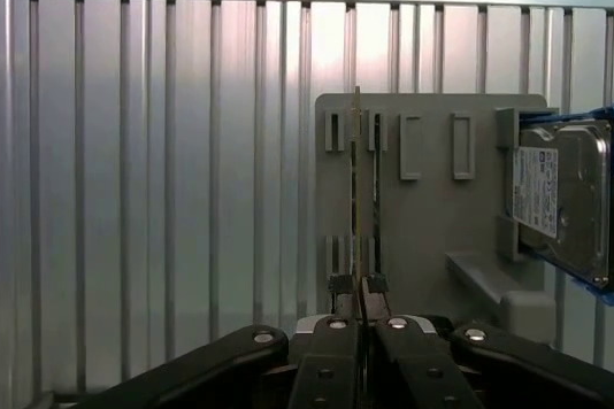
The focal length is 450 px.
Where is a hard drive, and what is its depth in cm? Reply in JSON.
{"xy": [575, 209], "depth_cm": 28.6}
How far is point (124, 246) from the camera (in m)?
0.403
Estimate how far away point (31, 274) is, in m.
0.401
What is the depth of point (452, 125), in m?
0.398
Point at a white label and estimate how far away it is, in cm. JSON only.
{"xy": [534, 163], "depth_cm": 34.2}
